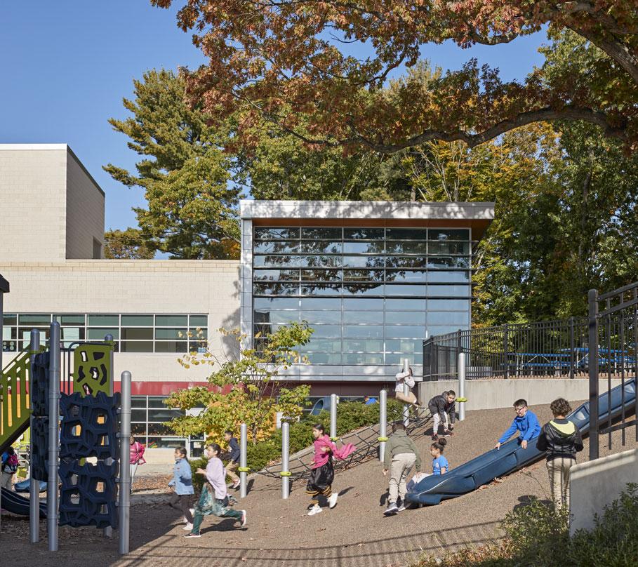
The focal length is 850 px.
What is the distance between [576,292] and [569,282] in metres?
0.95

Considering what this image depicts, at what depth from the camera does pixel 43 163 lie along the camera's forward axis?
131 feet

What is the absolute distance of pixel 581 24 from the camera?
1509 cm

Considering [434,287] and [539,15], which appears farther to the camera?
[434,287]

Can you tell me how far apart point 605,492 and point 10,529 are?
1111 cm

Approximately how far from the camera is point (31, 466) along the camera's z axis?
536 inches

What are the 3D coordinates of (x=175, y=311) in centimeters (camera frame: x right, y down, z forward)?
(-632, 122, 3762)

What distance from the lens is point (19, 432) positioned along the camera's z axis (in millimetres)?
14570

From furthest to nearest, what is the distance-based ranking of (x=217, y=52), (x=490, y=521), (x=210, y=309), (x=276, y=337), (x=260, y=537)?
(x=210, y=309) → (x=276, y=337) → (x=217, y=52) → (x=260, y=537) → (x=490, y=521)

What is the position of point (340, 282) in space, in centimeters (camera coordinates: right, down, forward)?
(89, -4, 3488)

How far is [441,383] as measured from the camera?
23.2 meters

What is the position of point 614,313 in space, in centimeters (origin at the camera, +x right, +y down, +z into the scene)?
(348, 35, 1003)

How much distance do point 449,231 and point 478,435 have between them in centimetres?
1767

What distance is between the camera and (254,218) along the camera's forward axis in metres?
33.9

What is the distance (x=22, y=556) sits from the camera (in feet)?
40.4

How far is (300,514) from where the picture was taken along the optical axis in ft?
51.9

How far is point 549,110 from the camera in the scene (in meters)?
19.9

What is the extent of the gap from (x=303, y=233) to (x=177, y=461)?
68.0ft

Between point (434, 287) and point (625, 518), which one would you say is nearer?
point (625, 518)

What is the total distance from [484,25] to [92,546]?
11283mm

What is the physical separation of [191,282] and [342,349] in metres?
7.71

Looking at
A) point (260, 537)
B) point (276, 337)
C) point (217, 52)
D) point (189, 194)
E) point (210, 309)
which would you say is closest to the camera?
point (260, 537)

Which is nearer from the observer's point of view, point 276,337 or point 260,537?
point 260,537
